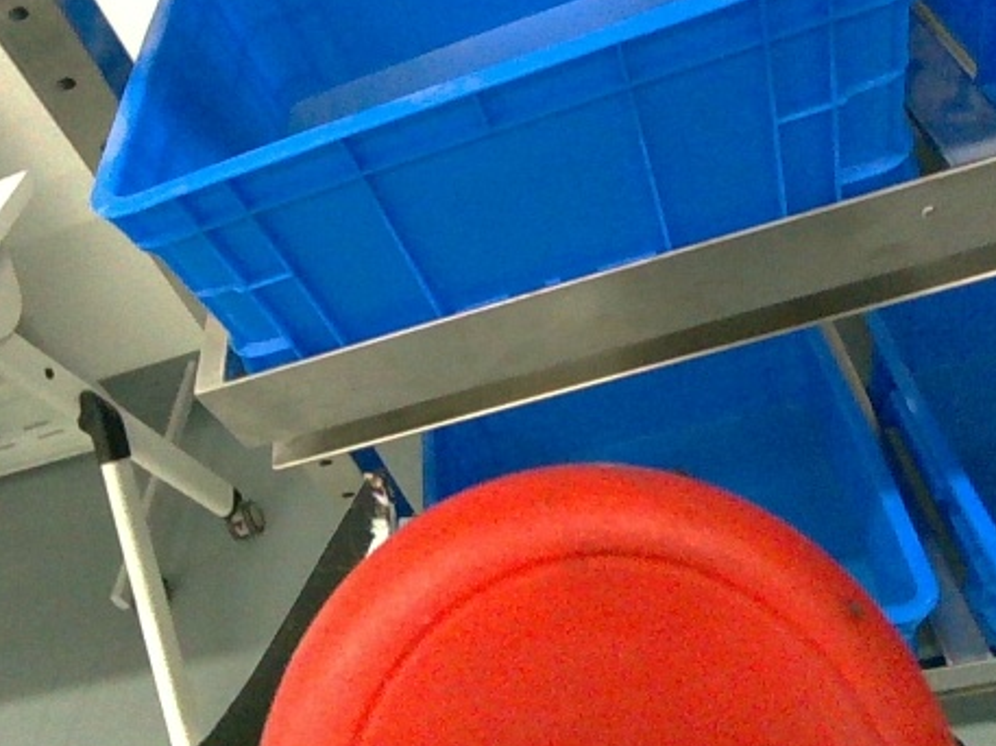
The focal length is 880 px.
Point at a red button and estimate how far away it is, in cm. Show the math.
Location: (604, 657)
Edges: (304, 636), (899, 636)
Span in the image = 899 - 304 = 595 px
Actual span ≈ 5.4 cm
Depth = focal length * actual span / span in the image = 880 * 5.4 / 595 = 8.0 cm
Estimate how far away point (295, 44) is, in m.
0.72
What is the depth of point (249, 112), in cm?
67.2
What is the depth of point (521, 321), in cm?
51.4
